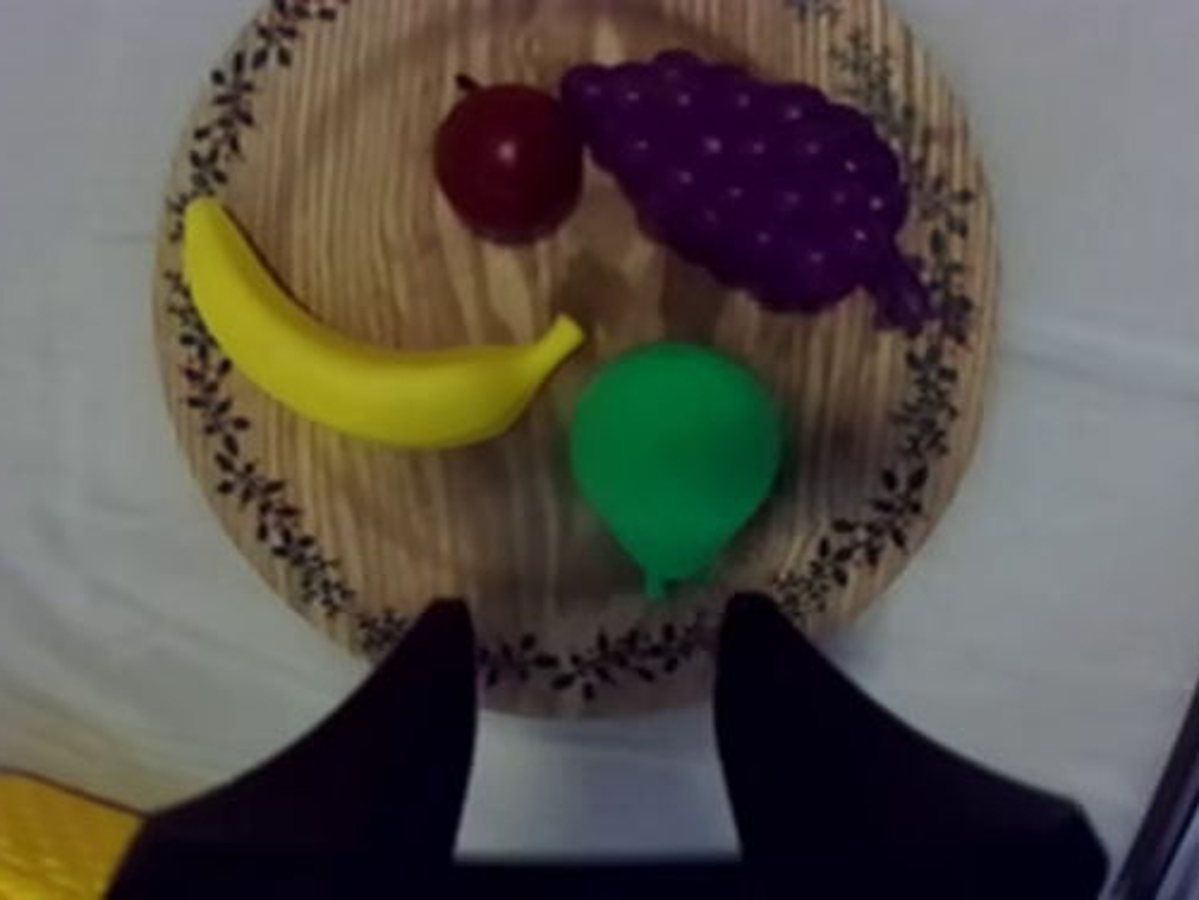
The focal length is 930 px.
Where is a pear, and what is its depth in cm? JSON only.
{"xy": [676, 458], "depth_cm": 29.5}
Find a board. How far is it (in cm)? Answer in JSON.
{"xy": [331, 242], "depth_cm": 35.1}
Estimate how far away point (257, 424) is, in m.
0.36
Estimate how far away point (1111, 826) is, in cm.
34.8
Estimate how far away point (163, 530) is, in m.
0.39
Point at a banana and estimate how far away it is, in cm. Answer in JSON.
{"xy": [355, 369], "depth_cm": 32.2}
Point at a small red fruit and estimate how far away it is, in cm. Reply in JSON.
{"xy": [506, 154], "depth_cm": 29.5}
